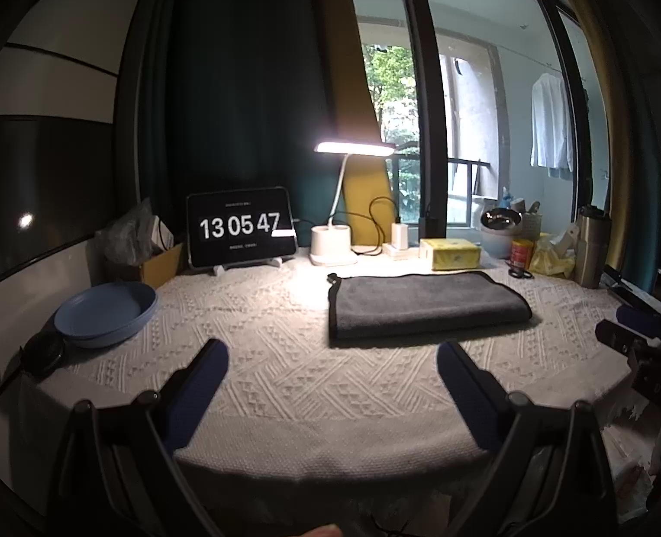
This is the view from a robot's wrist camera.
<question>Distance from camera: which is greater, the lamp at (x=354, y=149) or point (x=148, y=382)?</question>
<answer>The lamp at (x=354, y=149)</answer>
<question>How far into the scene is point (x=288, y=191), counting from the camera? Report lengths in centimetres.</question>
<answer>64.0 centimetres</answer>
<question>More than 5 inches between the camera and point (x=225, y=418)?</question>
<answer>Yes</answer>
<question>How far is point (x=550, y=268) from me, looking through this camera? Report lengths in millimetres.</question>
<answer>441 millimetres</answer>
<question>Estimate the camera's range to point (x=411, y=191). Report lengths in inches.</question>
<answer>101.7 inches</answer>
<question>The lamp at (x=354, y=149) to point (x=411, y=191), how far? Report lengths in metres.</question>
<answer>2.341 metres</answer>
